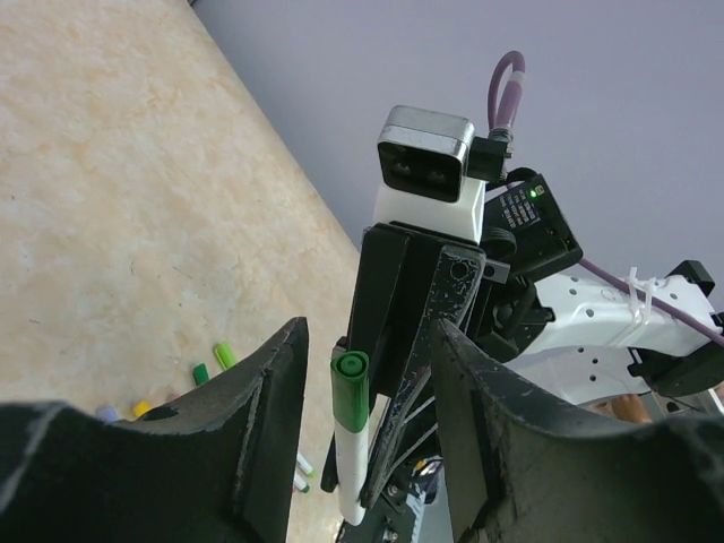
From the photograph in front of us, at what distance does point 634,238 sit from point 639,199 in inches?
2.66

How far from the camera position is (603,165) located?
2.334 ft

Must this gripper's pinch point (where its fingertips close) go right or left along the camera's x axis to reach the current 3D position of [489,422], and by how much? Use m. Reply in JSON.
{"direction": "right", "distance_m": 0.020}

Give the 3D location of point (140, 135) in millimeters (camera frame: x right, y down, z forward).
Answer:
(-265, -160, 511)

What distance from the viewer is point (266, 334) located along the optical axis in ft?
1.759

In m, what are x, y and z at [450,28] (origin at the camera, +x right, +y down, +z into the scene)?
(0.130, -0.381, 0.687)

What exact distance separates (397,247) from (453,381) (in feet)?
0.396

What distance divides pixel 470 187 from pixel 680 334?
11.83 inches

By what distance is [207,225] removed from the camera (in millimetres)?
536

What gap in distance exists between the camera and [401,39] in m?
0.711

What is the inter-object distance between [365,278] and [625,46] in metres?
0.652

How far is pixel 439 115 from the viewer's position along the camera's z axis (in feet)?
0.662

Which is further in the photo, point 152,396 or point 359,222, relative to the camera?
point 359,222

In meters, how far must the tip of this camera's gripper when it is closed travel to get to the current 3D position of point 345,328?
0.536

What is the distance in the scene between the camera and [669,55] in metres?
0.629

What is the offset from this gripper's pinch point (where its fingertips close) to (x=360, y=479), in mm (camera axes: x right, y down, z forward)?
(-4, 64, 28)

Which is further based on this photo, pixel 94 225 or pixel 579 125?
pixel 579 125

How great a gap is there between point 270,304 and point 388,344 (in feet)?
1.198

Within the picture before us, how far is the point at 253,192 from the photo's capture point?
64.2cm

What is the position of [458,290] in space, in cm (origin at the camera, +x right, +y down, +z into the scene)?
(4.3, 0.9, 21.0)

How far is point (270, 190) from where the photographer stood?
67.8 cm

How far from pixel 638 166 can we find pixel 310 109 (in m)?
0.559

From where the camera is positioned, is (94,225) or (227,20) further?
(227,20)

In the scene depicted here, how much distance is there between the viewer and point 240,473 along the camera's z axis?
7.4 centimetres

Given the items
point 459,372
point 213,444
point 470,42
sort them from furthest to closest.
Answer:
point 470,42 > point 459,372 > point 213,444

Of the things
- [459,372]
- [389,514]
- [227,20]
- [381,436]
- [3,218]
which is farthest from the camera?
[227,20]

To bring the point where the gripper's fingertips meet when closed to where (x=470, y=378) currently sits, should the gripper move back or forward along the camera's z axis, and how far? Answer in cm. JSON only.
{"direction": "back", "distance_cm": 5.7}
